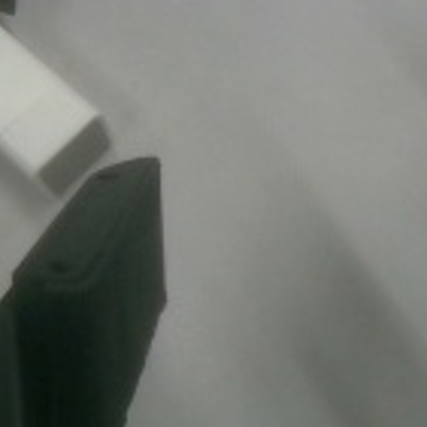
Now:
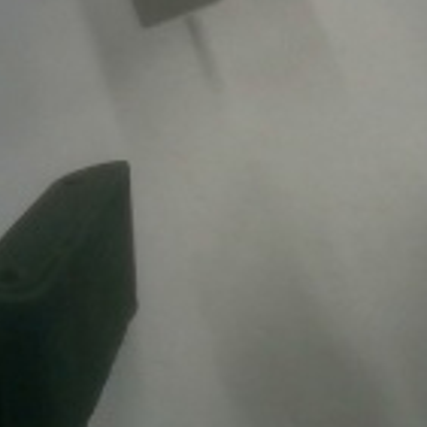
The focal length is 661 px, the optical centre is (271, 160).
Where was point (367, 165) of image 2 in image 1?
out of view
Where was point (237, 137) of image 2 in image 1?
out of view
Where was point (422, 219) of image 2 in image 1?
out of view
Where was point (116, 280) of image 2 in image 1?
on the gripper
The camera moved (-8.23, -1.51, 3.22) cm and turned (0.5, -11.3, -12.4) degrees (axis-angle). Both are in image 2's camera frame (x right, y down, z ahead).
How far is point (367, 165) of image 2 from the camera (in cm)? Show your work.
Same point in image 1: out of view, so can't triangulate
Depth ≈ 13.6 cm
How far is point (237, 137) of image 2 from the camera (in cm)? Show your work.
Same point in image 1: out of view, so can't triangulate
Depth ≈ 14.0 cm
